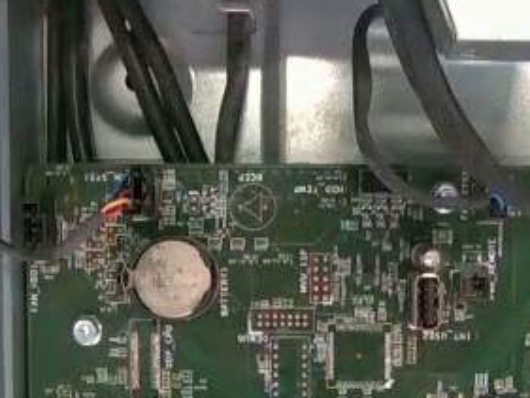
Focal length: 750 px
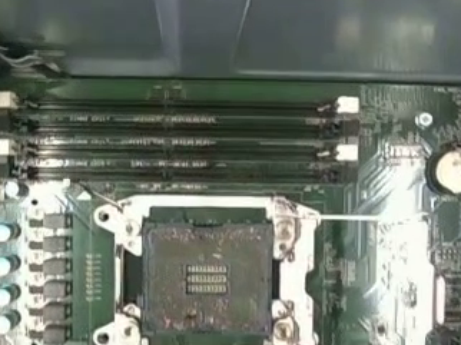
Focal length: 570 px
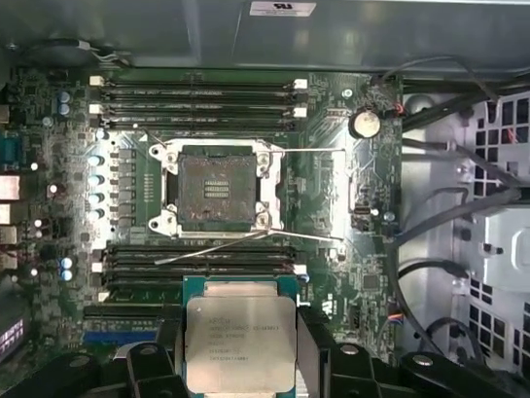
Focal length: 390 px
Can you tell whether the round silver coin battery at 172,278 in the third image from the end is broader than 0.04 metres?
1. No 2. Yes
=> 1. No
